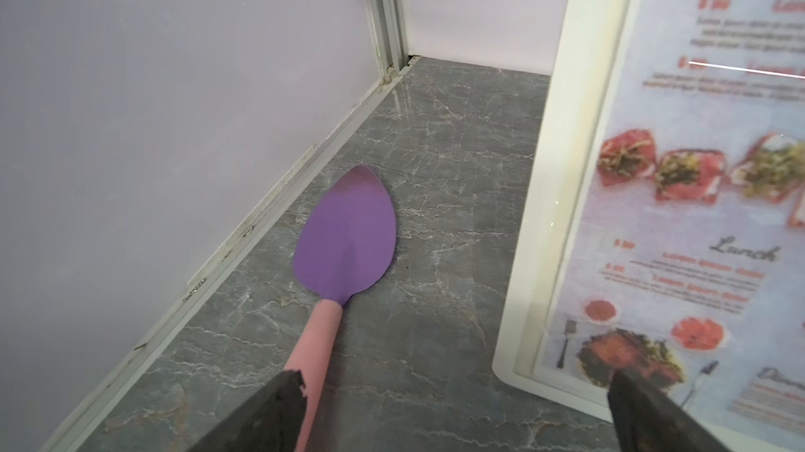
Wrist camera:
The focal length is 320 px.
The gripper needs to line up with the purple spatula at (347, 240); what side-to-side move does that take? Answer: Estimate: 7.4 cm to the left.
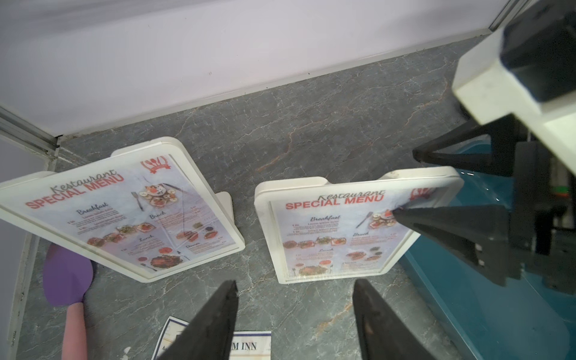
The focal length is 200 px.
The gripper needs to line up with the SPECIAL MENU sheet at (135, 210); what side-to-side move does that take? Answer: Estimate: 16.6 cm to the left.
